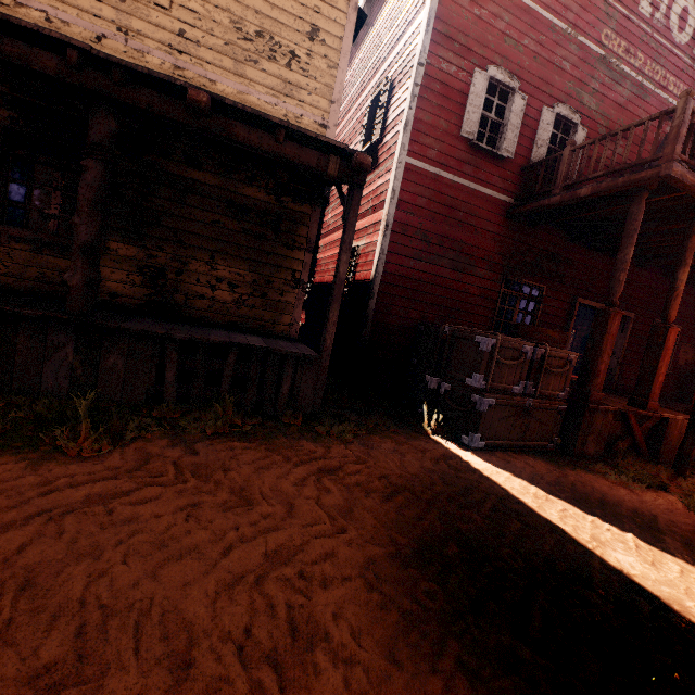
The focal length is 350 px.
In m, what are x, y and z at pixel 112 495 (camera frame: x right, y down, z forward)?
(-1.77, 1.11, 2.61)

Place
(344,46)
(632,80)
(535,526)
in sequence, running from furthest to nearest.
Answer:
(632,80) → (344,46) → (535,526)

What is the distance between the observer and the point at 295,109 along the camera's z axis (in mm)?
6199

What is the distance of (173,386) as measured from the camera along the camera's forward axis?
4484 millimetres

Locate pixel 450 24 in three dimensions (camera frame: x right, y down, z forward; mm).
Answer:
(2074, -6530, 7023)

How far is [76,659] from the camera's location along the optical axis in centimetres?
150

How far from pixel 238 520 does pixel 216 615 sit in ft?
2.60

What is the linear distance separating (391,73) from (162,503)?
9.78m

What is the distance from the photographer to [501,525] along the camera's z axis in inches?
131

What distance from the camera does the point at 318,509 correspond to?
2.89 m

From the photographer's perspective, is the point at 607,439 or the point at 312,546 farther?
the point at 607,439

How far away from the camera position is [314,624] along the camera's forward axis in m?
1.89

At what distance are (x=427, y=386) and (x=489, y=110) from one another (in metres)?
9.98

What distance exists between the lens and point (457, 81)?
7285 millimetres

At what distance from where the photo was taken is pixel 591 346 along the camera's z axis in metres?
6.13

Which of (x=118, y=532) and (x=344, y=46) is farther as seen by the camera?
(x=344, y=46)

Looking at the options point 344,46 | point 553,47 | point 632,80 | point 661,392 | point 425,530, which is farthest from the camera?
point 661,392

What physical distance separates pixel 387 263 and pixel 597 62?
290 inches

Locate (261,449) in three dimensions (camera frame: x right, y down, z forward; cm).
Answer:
(-95, 112, 384)

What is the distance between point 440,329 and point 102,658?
19.0ft

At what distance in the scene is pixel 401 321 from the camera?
7.71 m

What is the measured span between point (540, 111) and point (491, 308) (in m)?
4.66

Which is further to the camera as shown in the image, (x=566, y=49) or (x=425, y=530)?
(x=566, y=49)
